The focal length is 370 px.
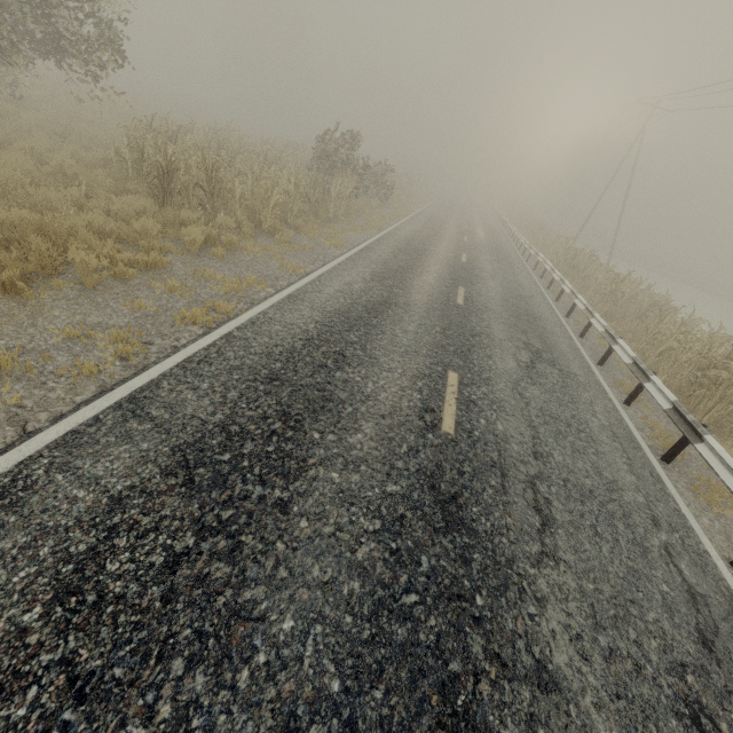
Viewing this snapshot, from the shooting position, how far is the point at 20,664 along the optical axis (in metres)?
2.03

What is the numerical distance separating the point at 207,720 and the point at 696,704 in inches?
146

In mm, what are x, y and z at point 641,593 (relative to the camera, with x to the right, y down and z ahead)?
(2764, 2281, 3678)

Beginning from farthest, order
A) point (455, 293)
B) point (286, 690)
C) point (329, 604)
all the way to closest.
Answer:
point (455, 293), point (329, 604), point (286, 690)

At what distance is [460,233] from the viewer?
22203 mm

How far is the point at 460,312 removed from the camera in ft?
30.7

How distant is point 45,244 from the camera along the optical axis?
5.64 metres

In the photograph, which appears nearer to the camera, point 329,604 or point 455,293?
point 329,604

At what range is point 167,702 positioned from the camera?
2049mm

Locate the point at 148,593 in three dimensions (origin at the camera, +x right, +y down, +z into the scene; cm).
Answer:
(-147, 153, 246)

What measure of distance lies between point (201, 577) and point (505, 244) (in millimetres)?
26236

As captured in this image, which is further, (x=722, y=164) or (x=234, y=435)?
(x=722, y=164)

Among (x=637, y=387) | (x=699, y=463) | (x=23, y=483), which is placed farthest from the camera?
(x=637, y=387)

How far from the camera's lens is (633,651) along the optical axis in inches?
123

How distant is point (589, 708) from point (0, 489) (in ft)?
15.3

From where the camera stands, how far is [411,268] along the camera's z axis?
11.7 metres

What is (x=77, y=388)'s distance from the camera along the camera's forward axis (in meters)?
4.04

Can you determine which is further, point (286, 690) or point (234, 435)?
point (234, 435)

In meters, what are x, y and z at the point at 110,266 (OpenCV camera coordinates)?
(-4.34, -1.70, 6.21)

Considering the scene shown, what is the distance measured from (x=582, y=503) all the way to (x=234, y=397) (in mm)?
4455
